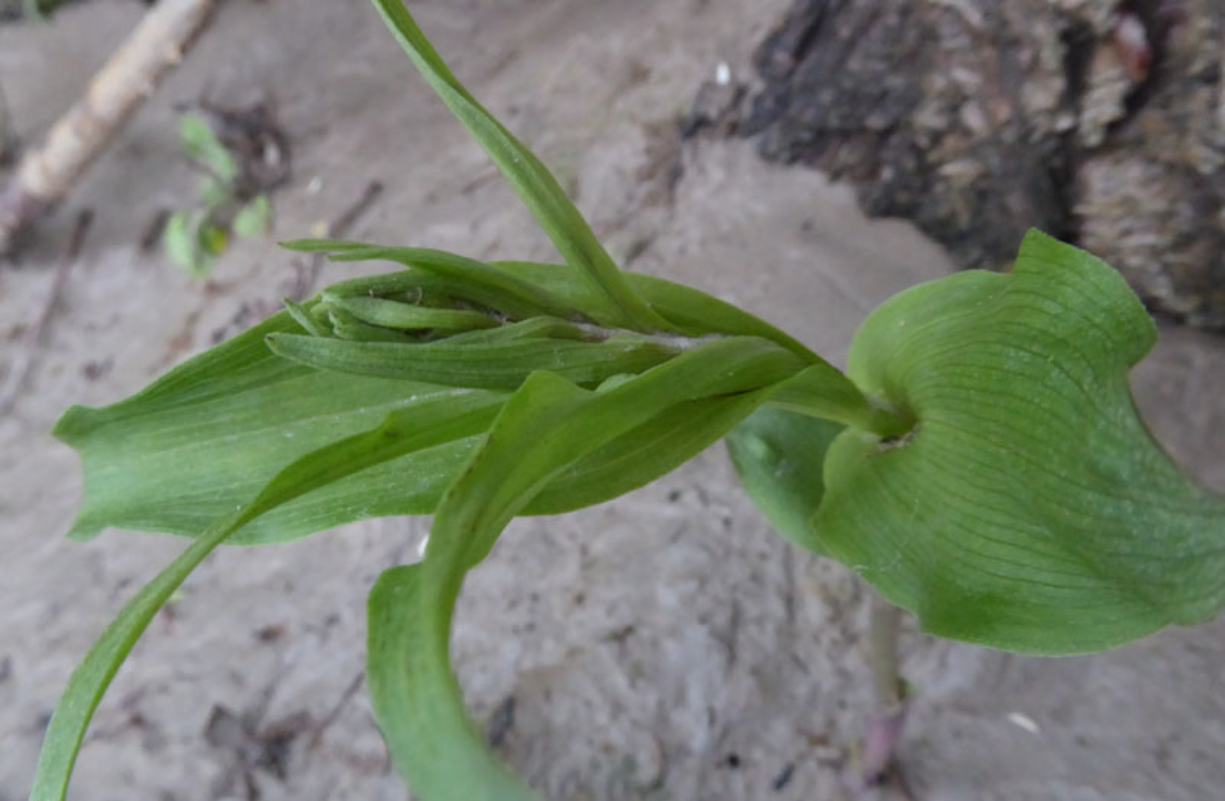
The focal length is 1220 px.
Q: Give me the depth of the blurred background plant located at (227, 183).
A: Around 32cm
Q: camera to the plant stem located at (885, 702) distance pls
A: Around 18cm
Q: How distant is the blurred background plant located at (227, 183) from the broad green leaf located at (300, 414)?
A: Around 19cm
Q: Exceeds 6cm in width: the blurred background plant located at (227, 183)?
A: No
